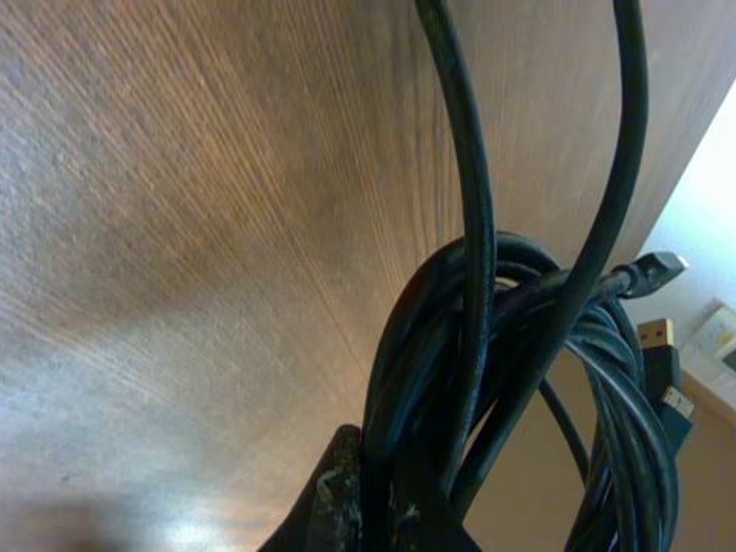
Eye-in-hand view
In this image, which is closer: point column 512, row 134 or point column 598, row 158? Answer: point column 512, row 134
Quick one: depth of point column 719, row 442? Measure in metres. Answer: It's roughly 0.833 m from the lens.
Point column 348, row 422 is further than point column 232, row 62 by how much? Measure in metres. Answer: Close to 0.307 m.
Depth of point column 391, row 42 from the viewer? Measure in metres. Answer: 0.201 m, roughly.
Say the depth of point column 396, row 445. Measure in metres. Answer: Approximately 0.085 m.
